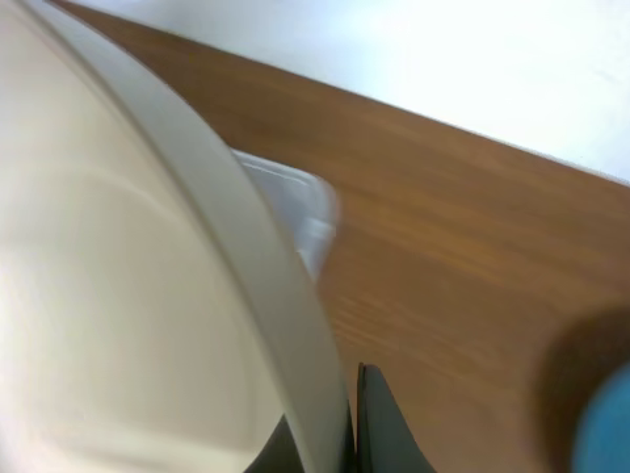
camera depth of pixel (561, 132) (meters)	0.388
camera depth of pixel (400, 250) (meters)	0.404
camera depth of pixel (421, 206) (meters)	0.419
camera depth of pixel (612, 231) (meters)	0.392
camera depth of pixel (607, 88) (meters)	0.327
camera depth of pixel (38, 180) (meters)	0.122
